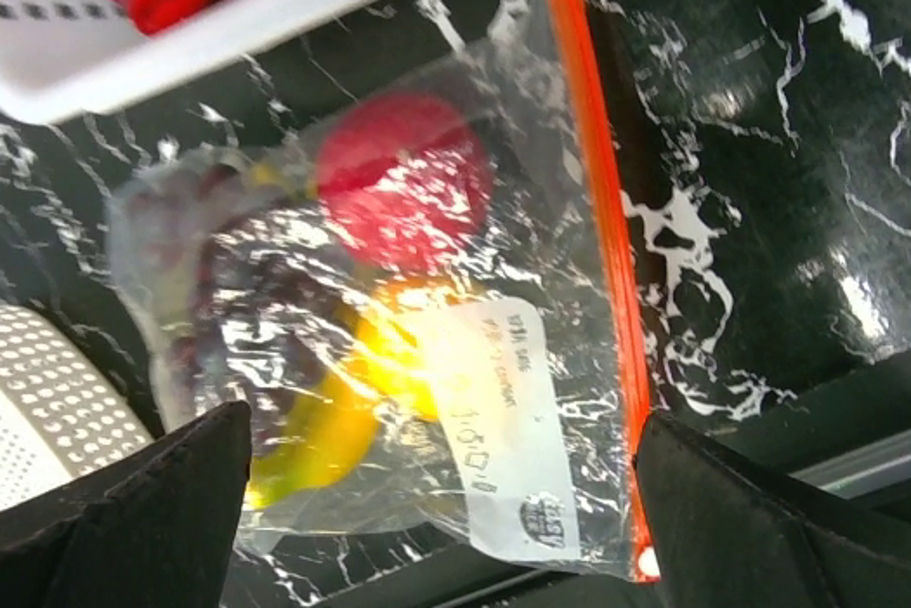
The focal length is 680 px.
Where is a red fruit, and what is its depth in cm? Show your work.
Pixel: (405, 171)
Opposite edges: (351, 111), (456, 251)
Apparent size = sqrt((456 - 351)**2 + (251 - 111)**2) = 175 px
Real size ~ 7.1 cm
Distance from the camera = focal length * real size / apparent size = 680 * 7.1 / 175 = 27.6 cm
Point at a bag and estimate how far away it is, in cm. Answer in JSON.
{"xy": [405, 280], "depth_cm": 28.3}
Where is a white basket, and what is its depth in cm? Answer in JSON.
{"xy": [49, 49], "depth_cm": 30.2}
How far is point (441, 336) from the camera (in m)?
0.288
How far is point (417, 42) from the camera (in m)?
0.315
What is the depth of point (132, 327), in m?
0.457
